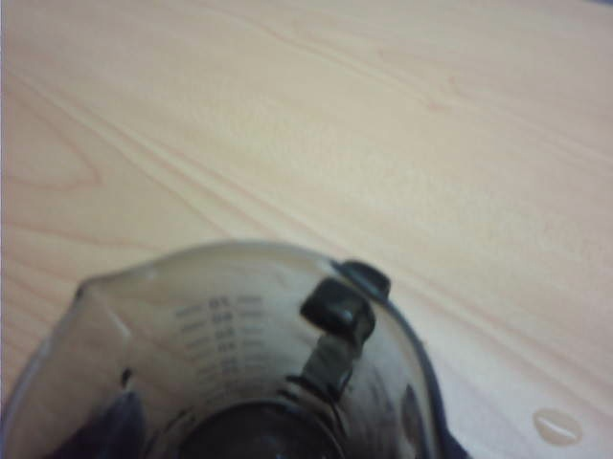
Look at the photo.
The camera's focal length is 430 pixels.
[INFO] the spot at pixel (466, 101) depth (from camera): 9.3 inches
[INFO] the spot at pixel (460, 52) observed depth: 10.9 inches
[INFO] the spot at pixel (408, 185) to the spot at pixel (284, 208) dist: 2.2 inches
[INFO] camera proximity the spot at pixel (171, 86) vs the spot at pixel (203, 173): the spot at pixel (203, 173)
